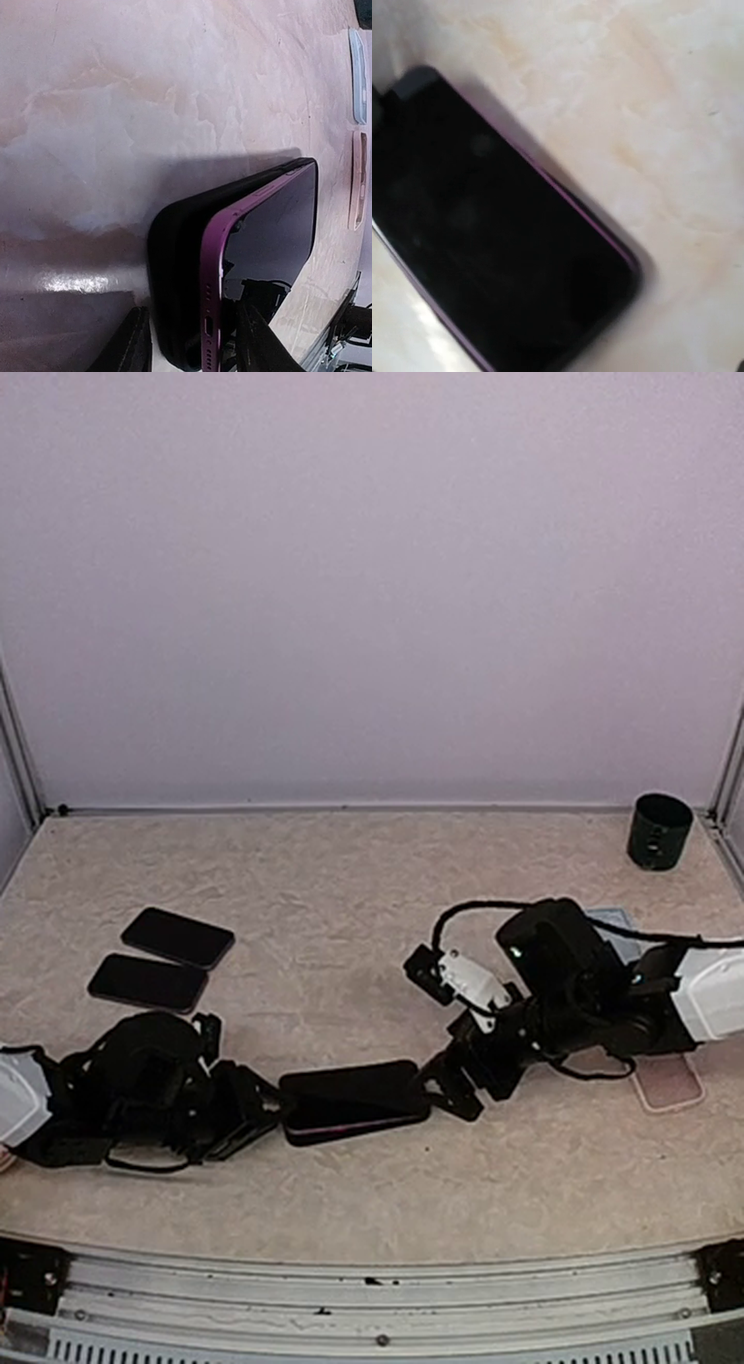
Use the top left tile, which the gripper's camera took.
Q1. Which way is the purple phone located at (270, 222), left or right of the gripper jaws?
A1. Easy: right.

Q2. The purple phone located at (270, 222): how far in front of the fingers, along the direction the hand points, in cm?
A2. Approximately 3.3 cm.

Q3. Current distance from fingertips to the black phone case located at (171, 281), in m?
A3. Close to 0.018 m.

